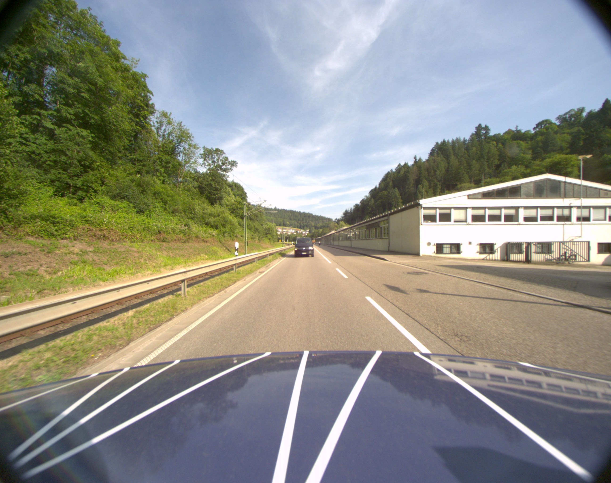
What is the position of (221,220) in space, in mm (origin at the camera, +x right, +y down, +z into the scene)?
(-15579, -4253, 39093)

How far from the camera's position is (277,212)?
107 ft

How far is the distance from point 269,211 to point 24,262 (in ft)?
81.3

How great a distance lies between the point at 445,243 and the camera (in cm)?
1694

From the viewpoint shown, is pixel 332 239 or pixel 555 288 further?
pixel 332 239

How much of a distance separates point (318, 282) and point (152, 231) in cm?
1908

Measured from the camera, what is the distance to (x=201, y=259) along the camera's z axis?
21.3 metres

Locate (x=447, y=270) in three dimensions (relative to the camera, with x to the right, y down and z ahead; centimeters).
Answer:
(678, 126, 1034)

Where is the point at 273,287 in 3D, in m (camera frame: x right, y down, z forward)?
(-1.23, 1.60, 7.98)

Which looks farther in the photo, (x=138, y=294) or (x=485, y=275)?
(x=485, y=275)

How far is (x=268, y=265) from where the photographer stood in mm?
14410

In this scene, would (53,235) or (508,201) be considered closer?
(53,235)

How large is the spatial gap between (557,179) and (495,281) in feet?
56.8

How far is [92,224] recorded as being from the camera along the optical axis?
14.5 m

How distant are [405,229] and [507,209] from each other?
7.48m

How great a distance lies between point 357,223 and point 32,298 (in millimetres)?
38657

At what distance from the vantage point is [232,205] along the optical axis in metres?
69.0

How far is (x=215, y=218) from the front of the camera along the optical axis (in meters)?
38.3

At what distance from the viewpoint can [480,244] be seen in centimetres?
1717

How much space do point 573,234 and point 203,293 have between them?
2638 cm

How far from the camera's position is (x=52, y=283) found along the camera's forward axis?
29.0 feet

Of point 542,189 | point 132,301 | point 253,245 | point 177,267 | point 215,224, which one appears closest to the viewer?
point 132,301

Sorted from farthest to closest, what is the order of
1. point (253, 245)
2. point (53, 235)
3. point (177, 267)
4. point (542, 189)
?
point (253, 245), point (542, 189), point (177, 267), point (53, 235)
